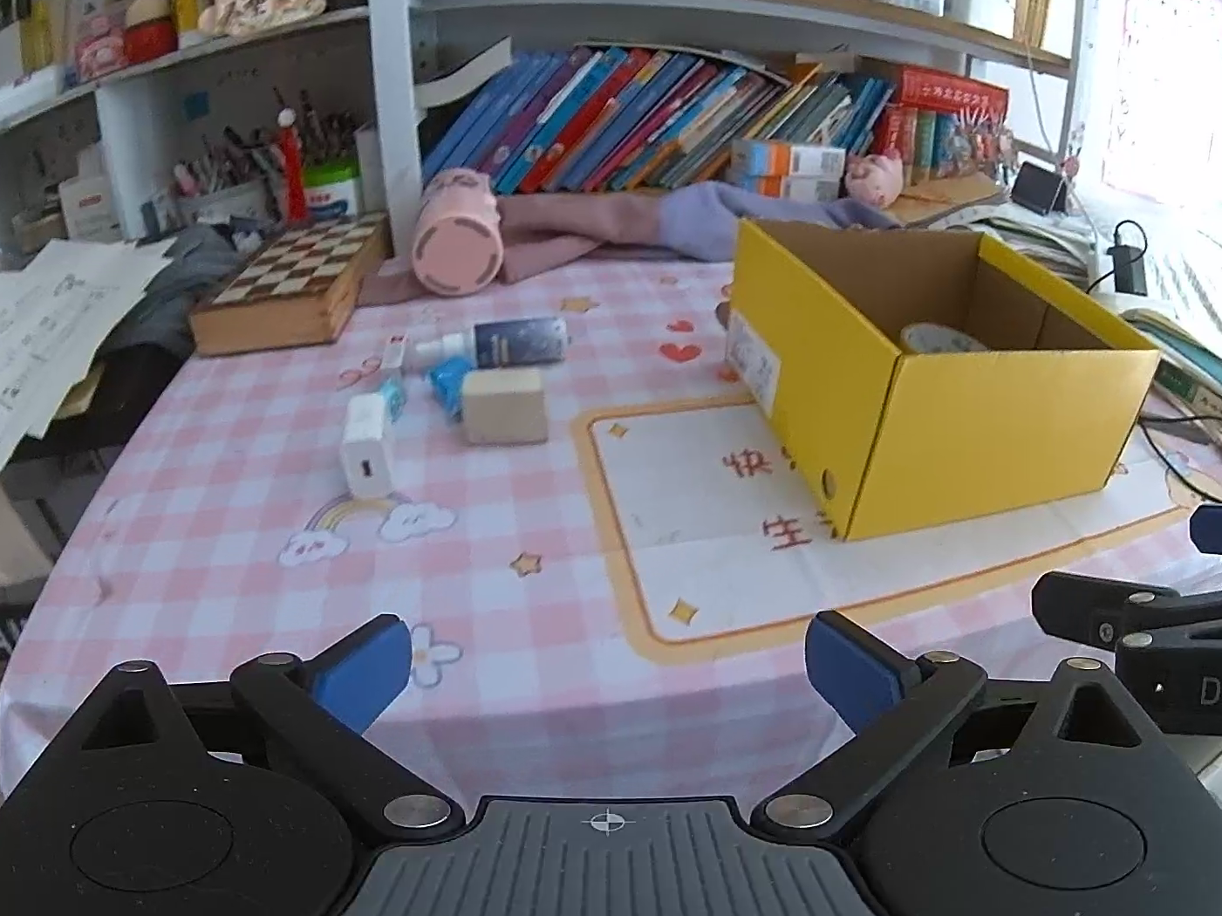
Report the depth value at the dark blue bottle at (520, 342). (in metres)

0.487

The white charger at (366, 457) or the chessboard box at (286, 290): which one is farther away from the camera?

chessboard box

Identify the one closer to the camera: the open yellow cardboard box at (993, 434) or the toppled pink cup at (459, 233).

open yellow cardboard box

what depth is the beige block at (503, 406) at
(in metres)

0.404

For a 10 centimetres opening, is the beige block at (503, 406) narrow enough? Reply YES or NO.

YES

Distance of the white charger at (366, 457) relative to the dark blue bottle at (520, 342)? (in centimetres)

17.2

